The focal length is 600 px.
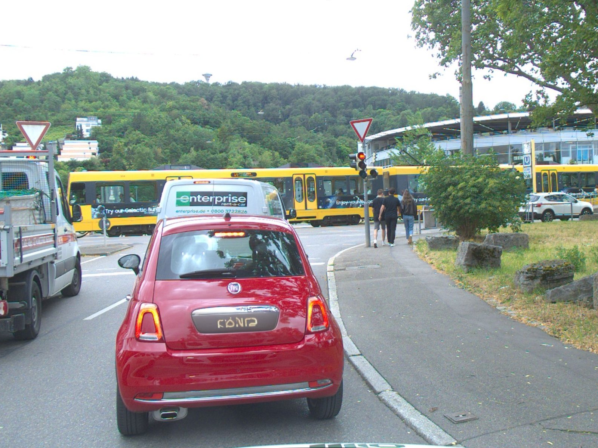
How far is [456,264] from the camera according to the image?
39.4 ft

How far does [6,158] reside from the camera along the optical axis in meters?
8.75

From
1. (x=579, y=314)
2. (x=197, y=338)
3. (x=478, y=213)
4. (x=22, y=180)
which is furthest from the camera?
(x=478, y=213)

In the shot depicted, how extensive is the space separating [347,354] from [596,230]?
1861 centimetres

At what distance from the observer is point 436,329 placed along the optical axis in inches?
280

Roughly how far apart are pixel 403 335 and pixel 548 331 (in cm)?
165

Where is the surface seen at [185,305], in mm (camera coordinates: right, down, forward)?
(-751, 516, 4057)

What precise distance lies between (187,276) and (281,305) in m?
0.67

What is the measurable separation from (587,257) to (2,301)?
10.9m

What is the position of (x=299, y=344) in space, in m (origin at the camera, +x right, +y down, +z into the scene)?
(0.00, 0.78, 4.09)

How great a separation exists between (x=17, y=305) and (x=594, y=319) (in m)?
6.44

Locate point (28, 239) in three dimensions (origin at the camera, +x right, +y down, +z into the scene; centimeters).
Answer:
(-308, 17, 704)

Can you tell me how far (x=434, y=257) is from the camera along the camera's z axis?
14116mm

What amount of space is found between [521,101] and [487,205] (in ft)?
30.2

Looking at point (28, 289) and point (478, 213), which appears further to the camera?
point (478, 213)

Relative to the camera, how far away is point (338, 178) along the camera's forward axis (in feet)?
128

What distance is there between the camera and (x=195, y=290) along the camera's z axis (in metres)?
4.14

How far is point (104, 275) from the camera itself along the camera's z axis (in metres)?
14.5

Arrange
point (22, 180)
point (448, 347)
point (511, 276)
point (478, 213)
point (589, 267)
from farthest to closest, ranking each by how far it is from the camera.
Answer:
point (478, 213), point (589, 267), point (511, 276), point (22, 180), point (448, 347)

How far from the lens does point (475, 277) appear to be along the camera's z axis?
410 inches

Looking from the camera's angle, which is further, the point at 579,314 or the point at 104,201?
the point at 104,201

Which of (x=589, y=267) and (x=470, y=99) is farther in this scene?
(x=470, y=99)

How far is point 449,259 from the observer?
43.2 feet
